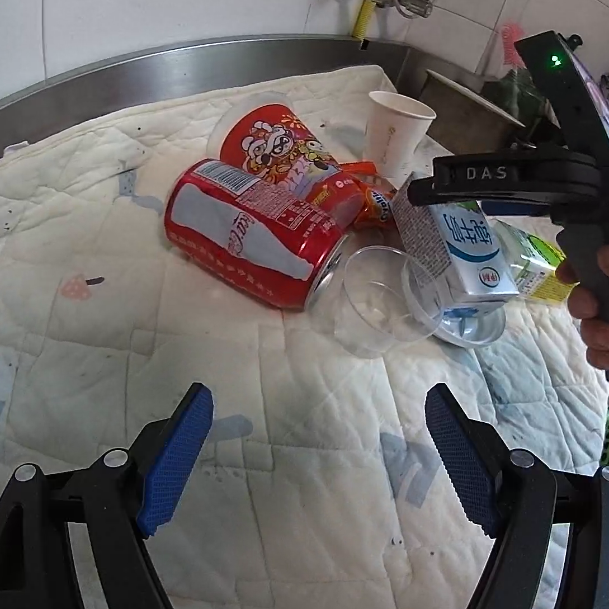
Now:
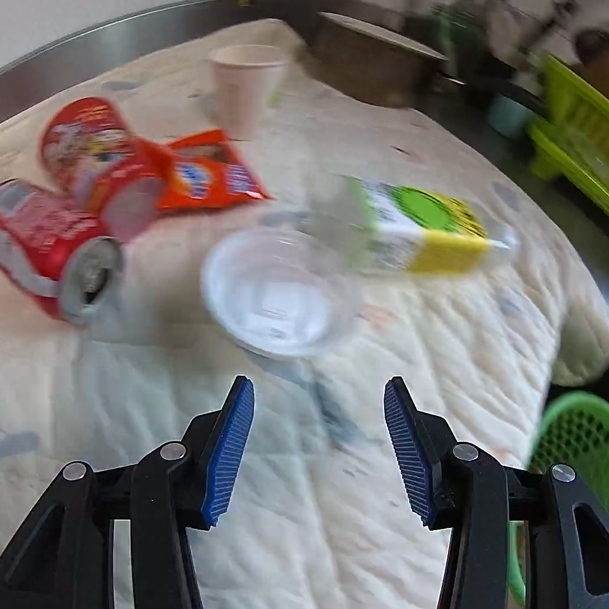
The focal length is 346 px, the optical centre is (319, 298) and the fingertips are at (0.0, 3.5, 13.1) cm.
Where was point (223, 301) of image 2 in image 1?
[423, 304]
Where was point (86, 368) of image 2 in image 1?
[303, 353]
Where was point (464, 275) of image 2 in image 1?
[555, 303]
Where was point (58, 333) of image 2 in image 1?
[259, 318]
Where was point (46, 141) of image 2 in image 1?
[244, 133]
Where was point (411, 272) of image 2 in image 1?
[528, 297]
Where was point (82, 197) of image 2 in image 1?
[302, 196]
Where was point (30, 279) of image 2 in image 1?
[281, 258]
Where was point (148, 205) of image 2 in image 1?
[352, 217]
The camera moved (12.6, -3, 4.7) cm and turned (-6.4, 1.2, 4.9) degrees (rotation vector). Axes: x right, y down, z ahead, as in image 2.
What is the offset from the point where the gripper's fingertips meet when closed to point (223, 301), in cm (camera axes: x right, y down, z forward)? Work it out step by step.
In image 1: (423, 304)
Lens distortion: small
Corrected for the turn = (423, 304) rotated by (6.4, -1.2, -4.9) degrees = (414, 257)
Disparity in x = 414 - 223 = 191 px
Pixels from centre = 414 - 319 = 95 px
Depth = (focal length * move right - pixels from centre * move ahead) / disparity = (346 * 12.6 - 95 * 4.7) / 191 = (4359.6 - 446.5) / 191 = 3913.1 / 191 = 20.5 cm
Right of the camera ≈ -5.9 cm
Down from the camera ≈ 0.2 cm
From the fingertips = (right, down, depth) - fingertips = (-5.9, 0.2, 20.5) - (0.0, 3.5, 13.1) = (-5.9, -3.3, 7.4) cm
Would the fingertips close on that exact spot? no
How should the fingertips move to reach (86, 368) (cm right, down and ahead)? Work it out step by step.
In image 1: (303, 353)
Lens distortion: too large to triangulate
Estimated depth ≈ 16.8 cm
Right of the camera ≈ -13.8 cm
Down from the camera ≈ 4.2 cm
From the fingertips = (right, down, depth) - fingertips = (-13.8, 4.2, 16.8) - (0.0, 3.5, 13.1) = (-13.8, 0.7, 3.7) cm
Would the fingertips close on that exact spot? no
